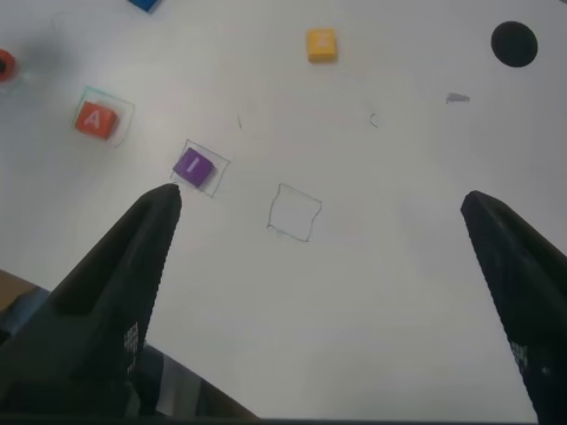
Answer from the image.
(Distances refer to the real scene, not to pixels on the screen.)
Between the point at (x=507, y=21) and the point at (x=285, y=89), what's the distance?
287 millimetres
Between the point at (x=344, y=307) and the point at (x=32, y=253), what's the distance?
324 millimetres
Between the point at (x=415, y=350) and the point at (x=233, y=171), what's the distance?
272 millimetres
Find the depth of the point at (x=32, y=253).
390 millimetres
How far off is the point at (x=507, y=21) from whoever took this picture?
459 millimetres
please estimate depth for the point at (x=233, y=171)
414 millimetres
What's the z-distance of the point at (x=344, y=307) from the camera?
403 millimetres
